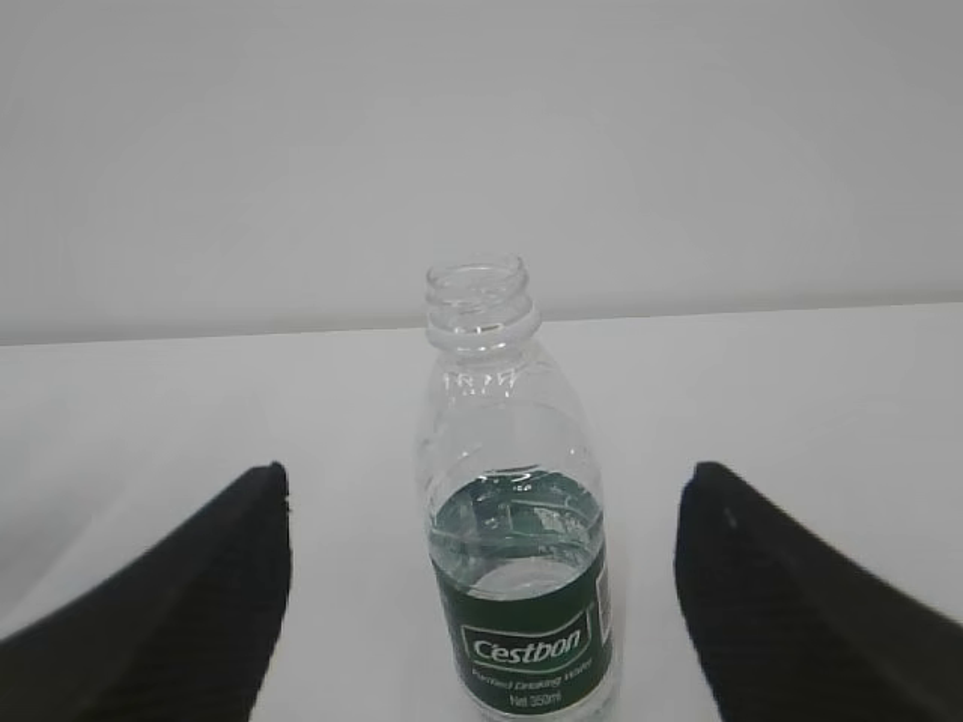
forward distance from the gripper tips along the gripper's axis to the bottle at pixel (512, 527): 75 mm
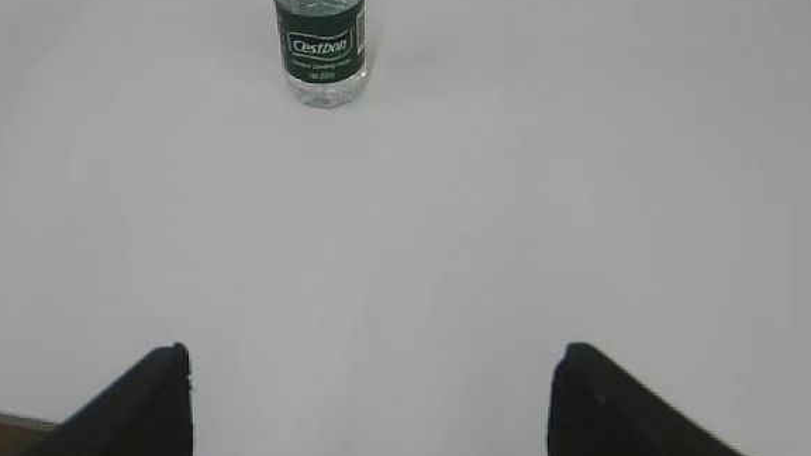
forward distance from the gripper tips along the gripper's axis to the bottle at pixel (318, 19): 340 mm
